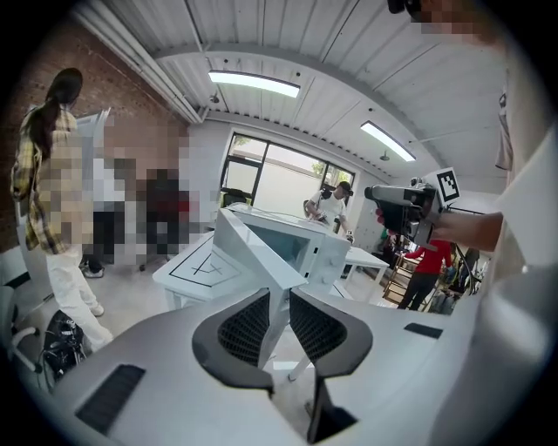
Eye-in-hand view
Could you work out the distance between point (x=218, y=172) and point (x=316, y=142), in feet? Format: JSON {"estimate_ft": 8.2}
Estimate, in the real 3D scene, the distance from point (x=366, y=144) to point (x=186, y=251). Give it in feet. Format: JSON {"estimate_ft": 11.8}
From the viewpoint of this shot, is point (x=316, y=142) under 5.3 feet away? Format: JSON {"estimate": false}
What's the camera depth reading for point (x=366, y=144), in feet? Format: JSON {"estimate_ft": 7.8}
